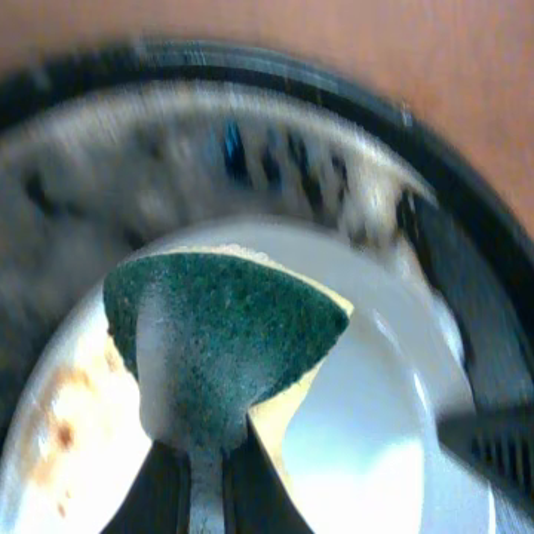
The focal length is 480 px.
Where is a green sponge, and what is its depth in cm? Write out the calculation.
Location: (221, 321)
Edge pixels: (119, 349), (328, 349)
Apparent size = 328 - 119 = 209 px
True size ≈ 3.9 cm
Distance = focal length · true size / apparent size = 480 · 3.9 / 209 = 9.0 cm
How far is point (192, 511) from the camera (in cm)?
7.9
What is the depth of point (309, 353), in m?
0.086
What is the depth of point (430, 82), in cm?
28.3
